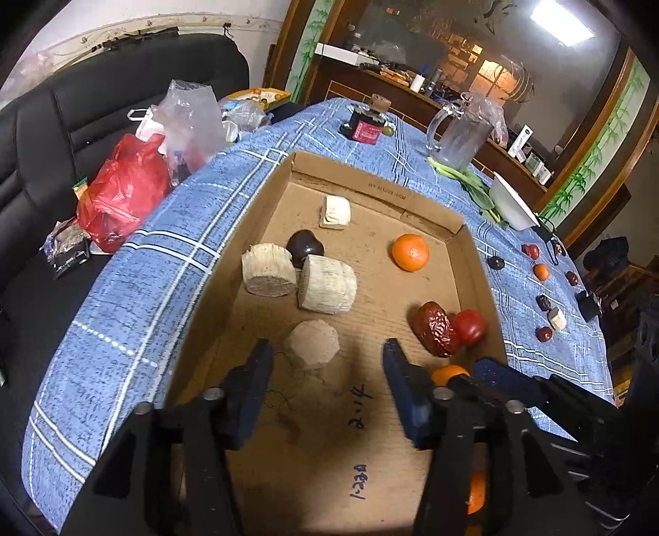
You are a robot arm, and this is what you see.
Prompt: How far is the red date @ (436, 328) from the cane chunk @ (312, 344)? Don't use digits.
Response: Ninety-one millimetres.

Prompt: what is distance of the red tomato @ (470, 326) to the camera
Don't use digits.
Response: One hundred seventy-seven millimetres.

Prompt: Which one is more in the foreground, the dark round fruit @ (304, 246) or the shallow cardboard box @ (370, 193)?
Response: The dark round fruit.

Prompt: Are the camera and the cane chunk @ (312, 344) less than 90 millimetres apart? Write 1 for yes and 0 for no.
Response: 0

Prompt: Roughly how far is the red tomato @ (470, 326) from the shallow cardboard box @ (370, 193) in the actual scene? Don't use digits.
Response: One hundred fifty-nine millimetres.

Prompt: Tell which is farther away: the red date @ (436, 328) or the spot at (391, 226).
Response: The spot at (391, 226).

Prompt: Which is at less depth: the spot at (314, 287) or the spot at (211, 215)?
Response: The spot at (314, 287).

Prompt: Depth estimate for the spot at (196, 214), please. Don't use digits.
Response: One hundred seventy-four millimetres.

